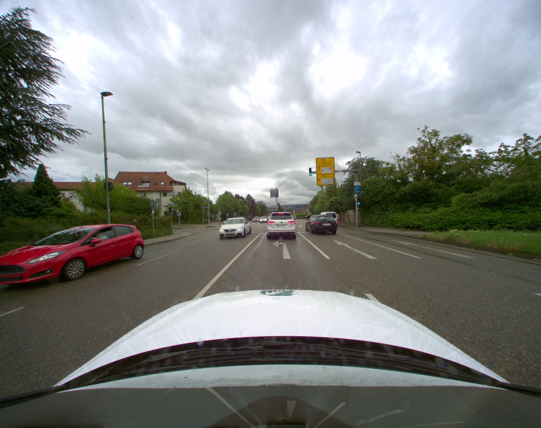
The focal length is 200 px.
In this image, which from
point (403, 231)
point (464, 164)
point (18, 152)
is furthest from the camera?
point (464, 164)

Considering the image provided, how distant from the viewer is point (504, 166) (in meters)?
14.5

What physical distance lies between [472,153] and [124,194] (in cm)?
3257

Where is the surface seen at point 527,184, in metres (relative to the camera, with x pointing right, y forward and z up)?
(13.65, 10.94, 1.52)

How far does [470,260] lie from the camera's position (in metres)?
6.28

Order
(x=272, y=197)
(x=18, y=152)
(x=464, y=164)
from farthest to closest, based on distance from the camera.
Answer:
(x=272, y=197) → (x=464, y=164) → (x=18, y=152)

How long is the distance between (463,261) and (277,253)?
5.93 meters

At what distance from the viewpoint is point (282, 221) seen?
1171 centimetres

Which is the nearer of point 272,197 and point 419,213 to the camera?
point 419,213

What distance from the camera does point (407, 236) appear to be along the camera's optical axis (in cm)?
1275

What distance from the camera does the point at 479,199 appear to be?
1267 centimetres

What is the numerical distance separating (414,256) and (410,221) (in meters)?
12.2

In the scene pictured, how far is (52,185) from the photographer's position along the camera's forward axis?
18077 mm

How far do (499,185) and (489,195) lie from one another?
1108 mm

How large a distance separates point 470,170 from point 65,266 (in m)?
26.3

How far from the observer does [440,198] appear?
17.8 meters

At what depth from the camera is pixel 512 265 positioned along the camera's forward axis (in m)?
5.66

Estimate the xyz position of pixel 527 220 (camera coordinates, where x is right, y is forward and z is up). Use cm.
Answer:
(1397, 1118, -42)

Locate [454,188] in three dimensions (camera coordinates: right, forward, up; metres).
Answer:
(16.10, 18.09, 2.11)

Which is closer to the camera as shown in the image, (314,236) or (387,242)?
(387,242)

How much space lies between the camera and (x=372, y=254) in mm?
7402

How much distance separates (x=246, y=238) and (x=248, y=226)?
2650mm

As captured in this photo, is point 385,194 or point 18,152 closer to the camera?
point 18,152
